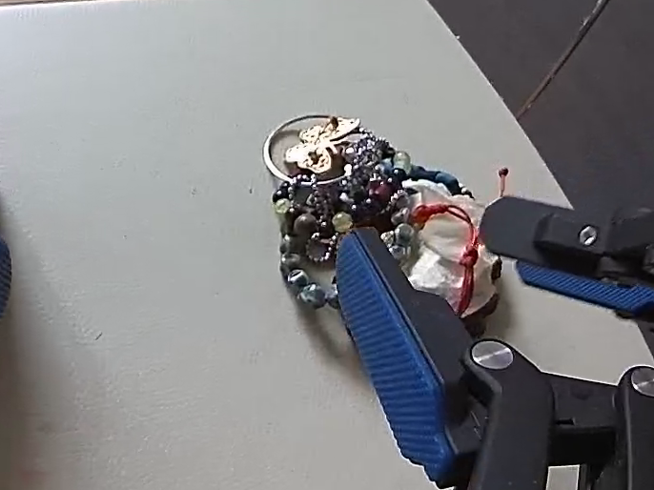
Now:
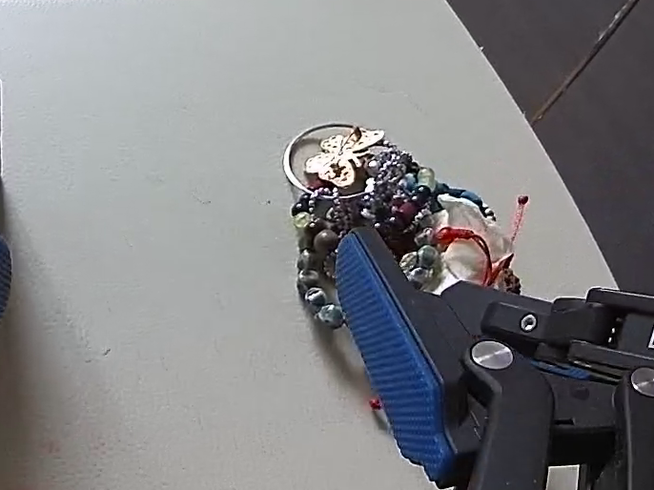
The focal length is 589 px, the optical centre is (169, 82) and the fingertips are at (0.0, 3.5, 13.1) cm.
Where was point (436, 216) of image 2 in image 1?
[411, 197]
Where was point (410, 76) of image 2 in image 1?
[388, 68]
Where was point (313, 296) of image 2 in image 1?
[295, 278]
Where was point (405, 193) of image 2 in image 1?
[381, 177]
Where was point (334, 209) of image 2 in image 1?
[313, 195]
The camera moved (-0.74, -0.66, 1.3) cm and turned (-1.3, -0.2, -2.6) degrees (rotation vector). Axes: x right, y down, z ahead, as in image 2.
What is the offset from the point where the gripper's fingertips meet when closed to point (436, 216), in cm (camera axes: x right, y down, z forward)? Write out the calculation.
Match in image 1: (411, 197)
Lens distortion: too large to triangulate
Depth ≈ 21.9 cm
Right of the camera ≈ 10.9 cm
Down from the camera ≈ 5.5 cm
Offset = (right, down, depth) - fingertips = (10.9, 5.5, 21.9) - (0.0, 3.5, 13.1) = (10.9, 2.0, 8.8) cm
Is that point where the fingertips would close? no
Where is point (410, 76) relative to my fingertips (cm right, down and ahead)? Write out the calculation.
Match in image 1: (388, 68)
Lens distortion: too large to triangulate
Depth ≈ 31.7 cm
Right of the camera ≈ 13.8 cm
Down from the camera ≈ -0.3 cm
Offset = (right, down, depth) - fingertips = (13.8, -0.3, 31.7) - (0.0, 3.5, 13.1) = (13.8, -3.8, 18.6) cm
Is that point where the fingertips would close? no
